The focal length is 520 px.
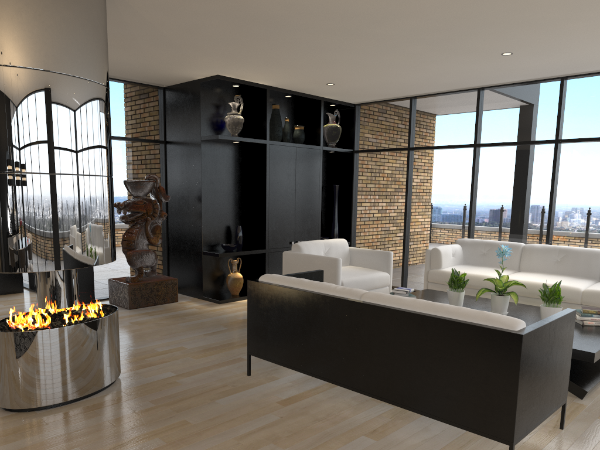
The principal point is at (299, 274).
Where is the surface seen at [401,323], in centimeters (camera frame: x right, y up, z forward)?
(58, -28, 294)

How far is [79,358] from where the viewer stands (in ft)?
11.1

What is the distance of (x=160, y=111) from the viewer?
6.88 meters

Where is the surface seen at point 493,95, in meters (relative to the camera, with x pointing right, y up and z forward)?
(2.41, 2.23, 6.45)

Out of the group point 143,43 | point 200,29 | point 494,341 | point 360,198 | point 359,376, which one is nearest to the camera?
point 494,341

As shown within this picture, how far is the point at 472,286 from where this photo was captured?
5861 millimetres

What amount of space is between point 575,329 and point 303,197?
4117 mm

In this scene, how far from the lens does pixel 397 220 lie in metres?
7.61

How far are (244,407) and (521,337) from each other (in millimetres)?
1789

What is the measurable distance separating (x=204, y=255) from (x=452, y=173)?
137 inches

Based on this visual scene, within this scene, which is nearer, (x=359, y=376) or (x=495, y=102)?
(x=359, y=376)

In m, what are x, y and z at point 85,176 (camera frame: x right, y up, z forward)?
(-1.37, 0.63, 3.31)

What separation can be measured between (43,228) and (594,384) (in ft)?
12.7

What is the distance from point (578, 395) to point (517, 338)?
5.09 feet

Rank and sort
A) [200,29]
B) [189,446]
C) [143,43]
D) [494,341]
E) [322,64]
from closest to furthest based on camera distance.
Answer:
[494,341] → [189,446] → [200,29] → [143,43] → [322,64]

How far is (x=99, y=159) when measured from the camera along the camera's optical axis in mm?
3409

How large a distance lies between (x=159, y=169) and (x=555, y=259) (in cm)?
506

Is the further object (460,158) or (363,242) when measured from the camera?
(363,242)

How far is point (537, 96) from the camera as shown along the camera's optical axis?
20.0ft

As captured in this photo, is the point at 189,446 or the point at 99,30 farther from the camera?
the point at 99,30

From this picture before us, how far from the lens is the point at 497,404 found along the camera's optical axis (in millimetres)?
2592

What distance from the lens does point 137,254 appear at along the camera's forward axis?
6.13 meters

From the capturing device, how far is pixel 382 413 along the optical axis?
3341 mm
